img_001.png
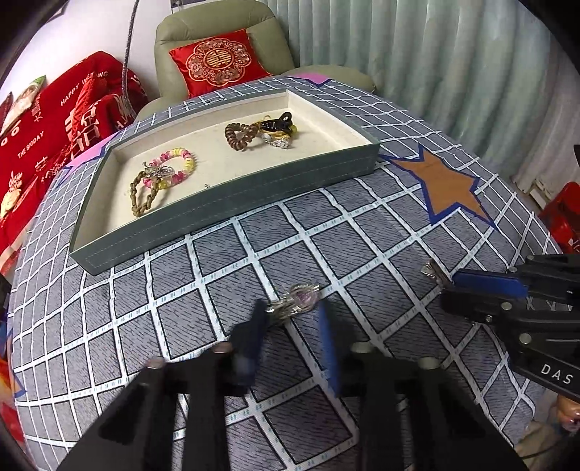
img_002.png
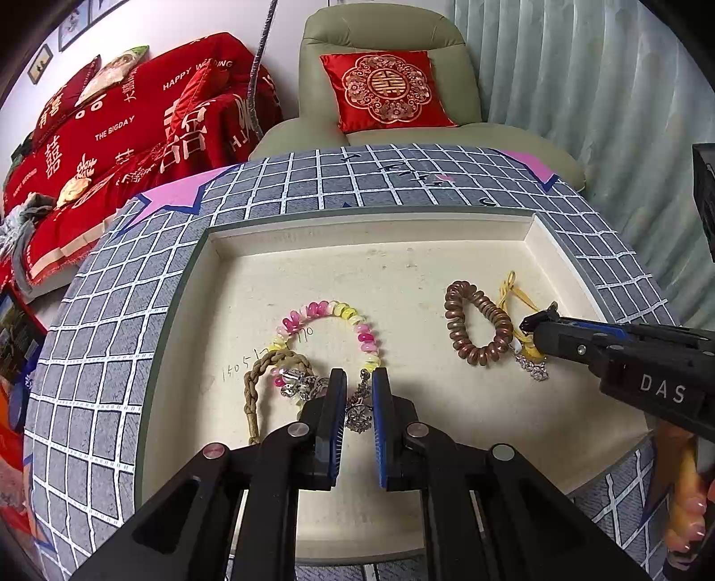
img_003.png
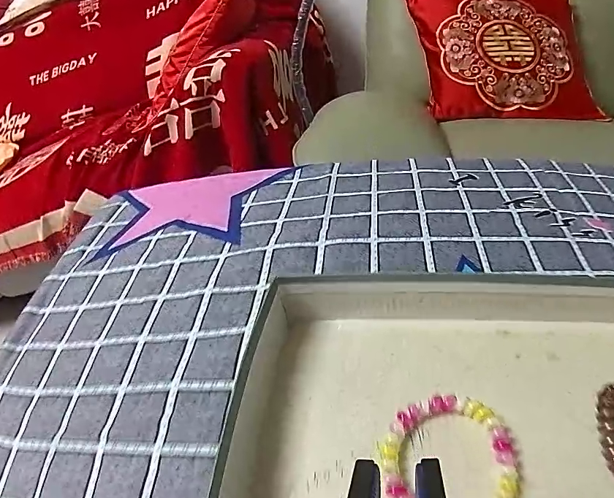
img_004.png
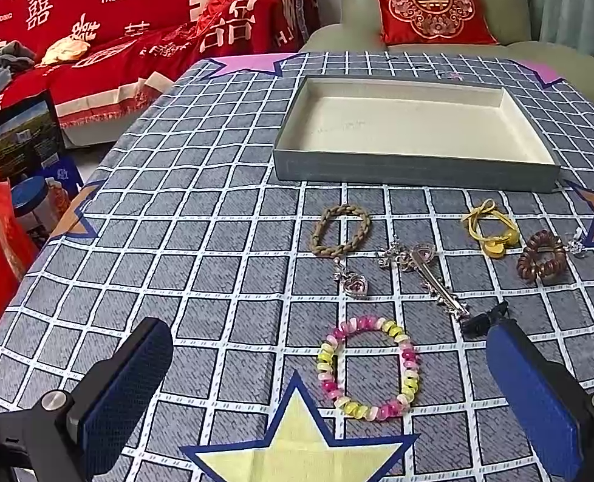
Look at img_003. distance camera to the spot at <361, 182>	0.43 m
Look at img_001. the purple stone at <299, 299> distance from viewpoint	0.13 m
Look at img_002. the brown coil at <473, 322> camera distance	0.17 m
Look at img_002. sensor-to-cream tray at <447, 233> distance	0.22 m
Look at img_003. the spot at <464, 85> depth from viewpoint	0.89 m
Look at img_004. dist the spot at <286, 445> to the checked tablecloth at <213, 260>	0.16 m
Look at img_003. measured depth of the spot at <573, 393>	0.20 m
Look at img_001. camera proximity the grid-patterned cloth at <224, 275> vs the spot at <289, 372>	the spot at <289, 372>
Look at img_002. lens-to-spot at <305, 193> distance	0.28 m
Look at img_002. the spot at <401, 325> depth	0.17 m
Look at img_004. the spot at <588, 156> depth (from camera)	0.37 m
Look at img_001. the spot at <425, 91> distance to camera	0.56 m
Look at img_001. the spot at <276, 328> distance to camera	0.12 m
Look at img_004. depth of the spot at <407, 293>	0.26 m
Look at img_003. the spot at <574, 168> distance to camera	0.43 m
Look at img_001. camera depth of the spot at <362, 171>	0.20 m
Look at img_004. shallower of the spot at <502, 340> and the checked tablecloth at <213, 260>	the spot at <502, 340>
